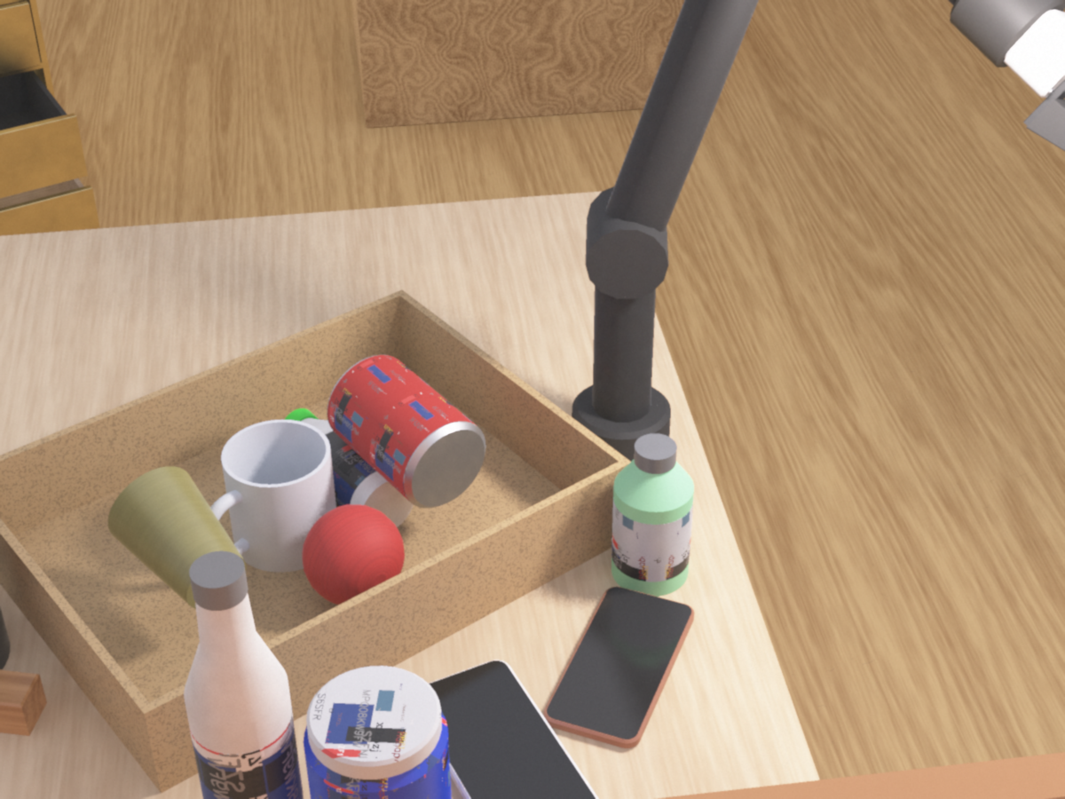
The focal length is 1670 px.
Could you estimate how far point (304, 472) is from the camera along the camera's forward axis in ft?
4.215

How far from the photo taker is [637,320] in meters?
1.282

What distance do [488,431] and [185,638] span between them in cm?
31.9

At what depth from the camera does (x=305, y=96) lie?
10.626ft

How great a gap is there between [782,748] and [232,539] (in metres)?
0.447

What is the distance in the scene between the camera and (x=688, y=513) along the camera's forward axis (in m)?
1.196

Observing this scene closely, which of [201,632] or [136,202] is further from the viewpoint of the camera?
[136,202]

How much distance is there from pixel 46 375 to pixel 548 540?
513mm

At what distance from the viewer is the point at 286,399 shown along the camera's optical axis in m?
1.391

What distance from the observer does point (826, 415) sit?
94.88 inches

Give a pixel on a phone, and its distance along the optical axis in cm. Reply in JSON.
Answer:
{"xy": [619, 668], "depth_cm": 115.8}

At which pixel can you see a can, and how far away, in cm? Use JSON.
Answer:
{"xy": [406, 431], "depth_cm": 120.2}

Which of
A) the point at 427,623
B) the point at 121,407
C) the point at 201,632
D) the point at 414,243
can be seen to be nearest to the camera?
the point at 201,632

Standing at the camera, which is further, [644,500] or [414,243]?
[414,243]

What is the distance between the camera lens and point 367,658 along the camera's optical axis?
114.9 centimetres

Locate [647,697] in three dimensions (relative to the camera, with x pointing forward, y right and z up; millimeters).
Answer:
(1136, 78, -203)

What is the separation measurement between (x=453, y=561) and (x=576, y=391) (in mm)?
311

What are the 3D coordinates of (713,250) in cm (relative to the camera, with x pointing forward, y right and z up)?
(277.3, 30.0, 24.7)

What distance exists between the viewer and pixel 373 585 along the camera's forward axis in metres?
1.183
